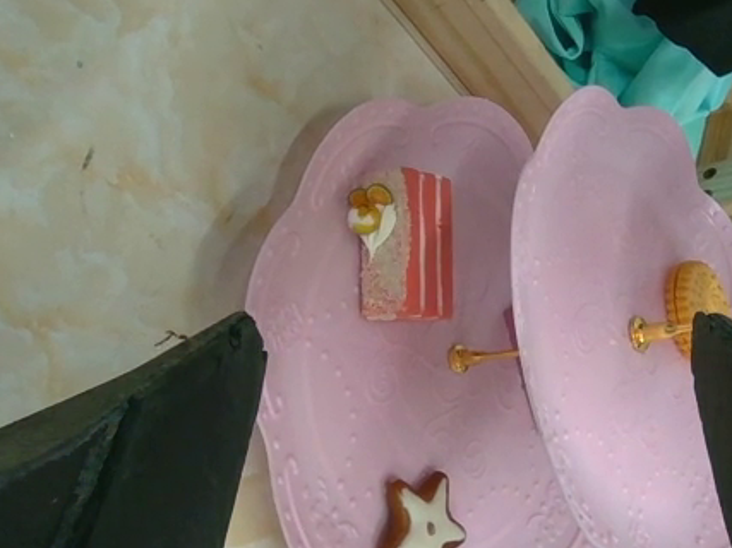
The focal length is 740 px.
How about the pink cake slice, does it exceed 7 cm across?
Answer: no
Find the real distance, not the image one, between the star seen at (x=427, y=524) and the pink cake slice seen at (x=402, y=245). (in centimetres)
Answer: 12.2 cm
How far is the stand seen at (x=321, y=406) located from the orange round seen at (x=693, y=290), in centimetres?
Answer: 16.8 cm
